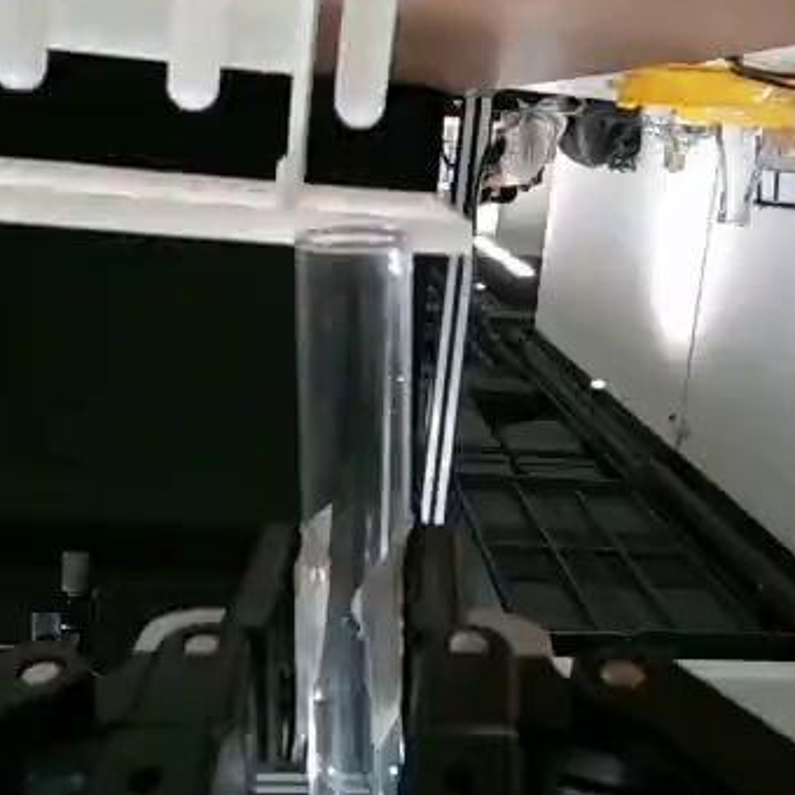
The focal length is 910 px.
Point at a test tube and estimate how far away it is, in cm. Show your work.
Position in the image: (351, 267)
Edge pixels: (303, 527), (408, 527)
Size in the image = 408 - 303 = 105 px
Actual size ≈ 1.6 cm
Distance = focal length · actual size / size in the image = 910 · 1.6 / 105 = 13.9 cm
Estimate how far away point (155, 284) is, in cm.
138.4
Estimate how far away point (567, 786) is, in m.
0.099
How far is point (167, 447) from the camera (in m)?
1.426
